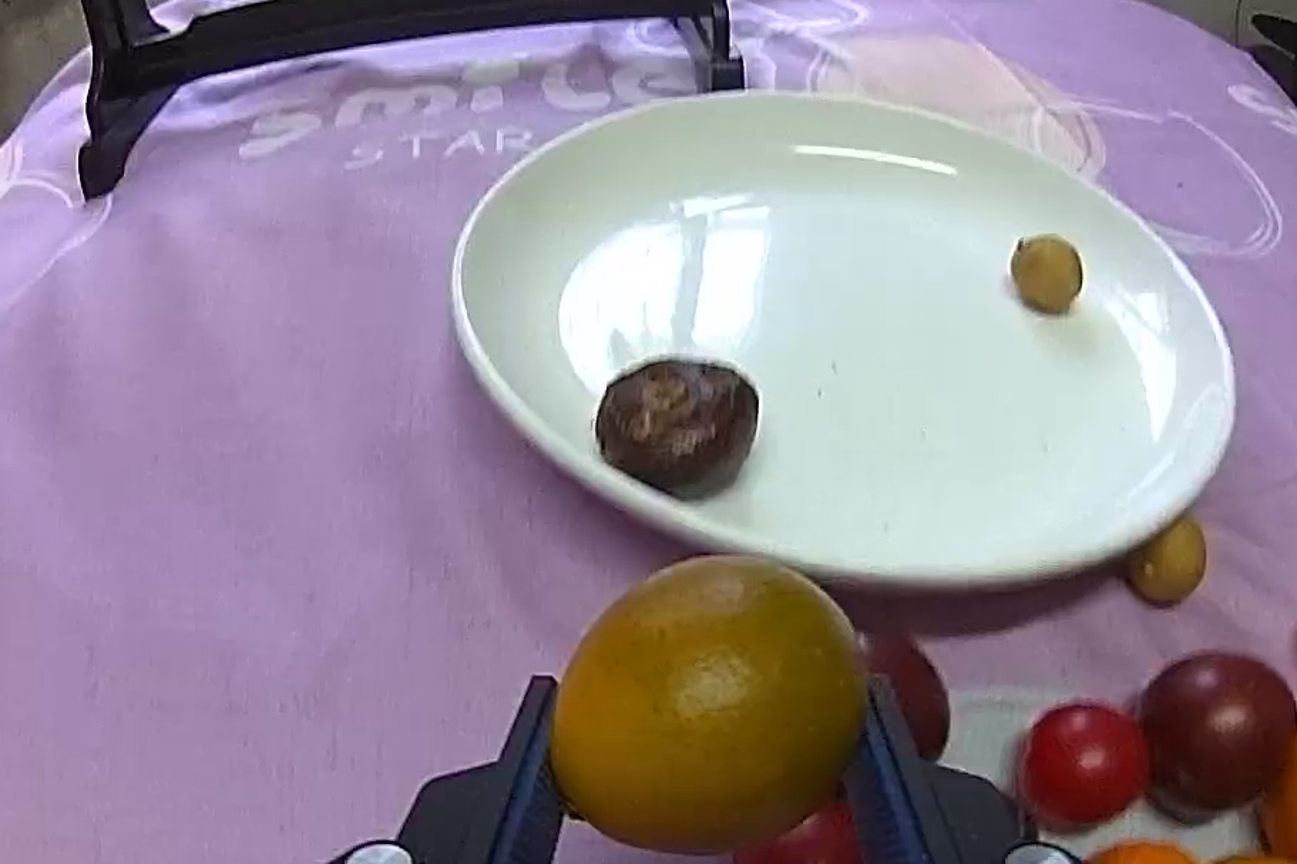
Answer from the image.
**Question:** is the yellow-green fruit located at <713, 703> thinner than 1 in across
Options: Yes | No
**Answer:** No

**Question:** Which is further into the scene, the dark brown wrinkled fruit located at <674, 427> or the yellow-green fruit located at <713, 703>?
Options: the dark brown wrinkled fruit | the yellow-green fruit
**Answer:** the dark brown wrinkled fruit

